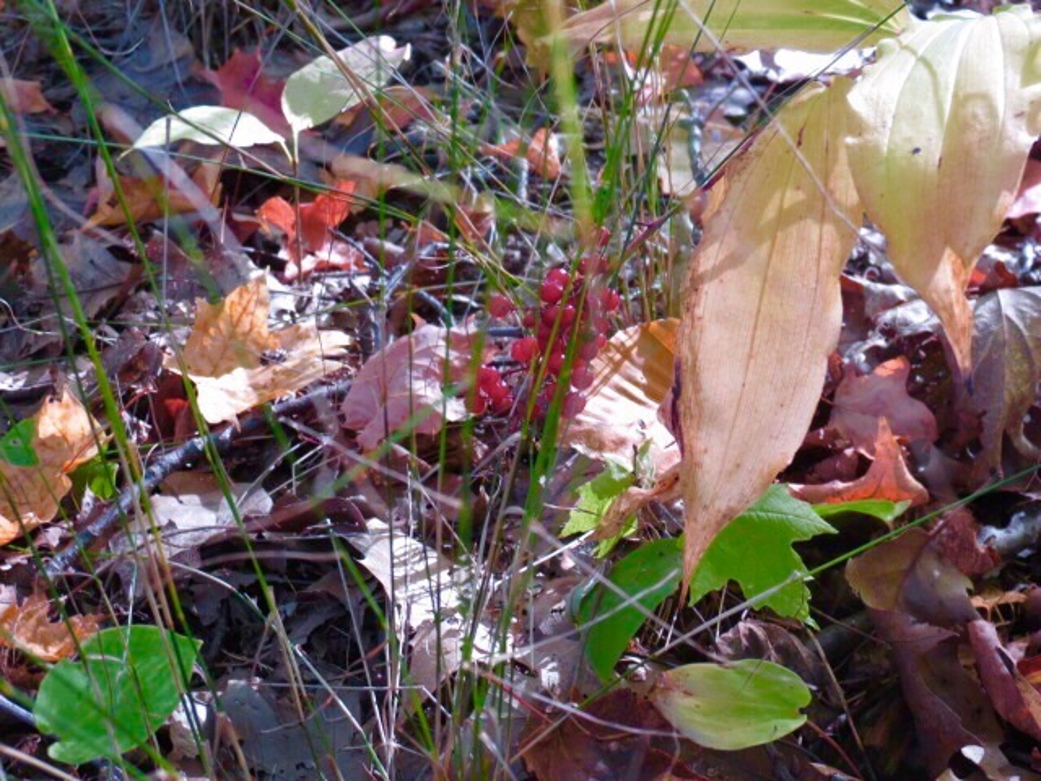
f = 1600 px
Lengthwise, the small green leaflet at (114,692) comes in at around 1.8 inches.
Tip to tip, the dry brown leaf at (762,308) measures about 4.6 inches.
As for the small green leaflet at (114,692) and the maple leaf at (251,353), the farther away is the maple leaf.
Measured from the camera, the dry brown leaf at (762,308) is 14.5 inches away.
